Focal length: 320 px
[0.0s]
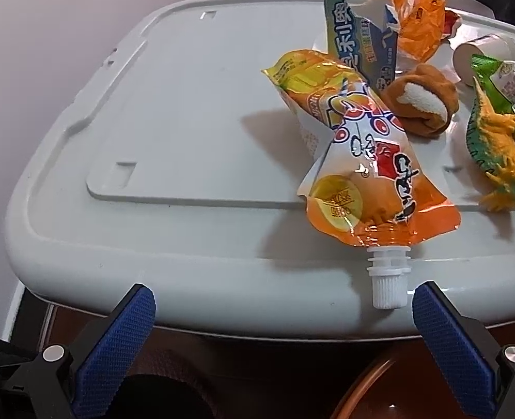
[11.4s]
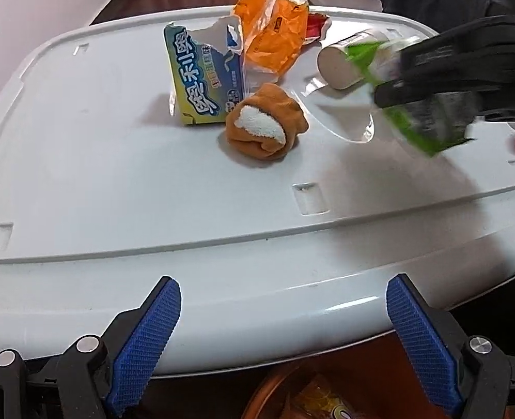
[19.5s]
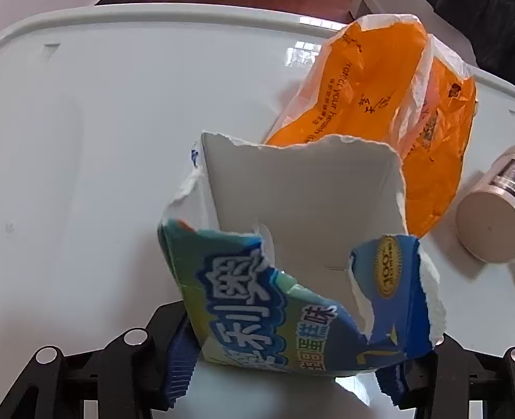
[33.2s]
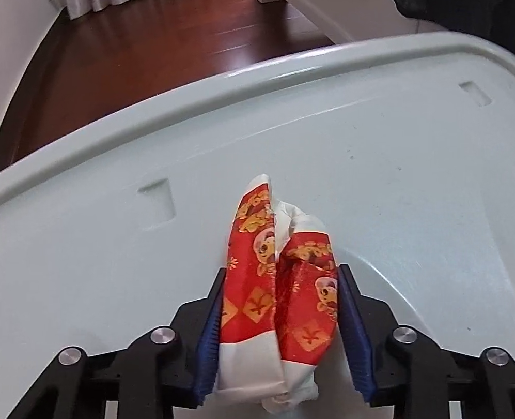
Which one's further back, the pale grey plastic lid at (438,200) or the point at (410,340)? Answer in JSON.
{"estimate": "pale grey plastic lid at (438,200)"}
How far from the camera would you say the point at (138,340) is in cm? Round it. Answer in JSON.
{"estimate_cm": 8}
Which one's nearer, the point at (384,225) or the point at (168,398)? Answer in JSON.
{"estimate": "point at (168,398)"}
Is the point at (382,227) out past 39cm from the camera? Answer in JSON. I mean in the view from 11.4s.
{"estimate": false}
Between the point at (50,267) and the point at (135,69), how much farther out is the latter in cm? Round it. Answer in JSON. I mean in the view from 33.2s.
{"estimate_cm": 78}
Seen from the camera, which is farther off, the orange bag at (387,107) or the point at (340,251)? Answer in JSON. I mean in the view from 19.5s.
{"estimate": "orange bag at (387,107)"}
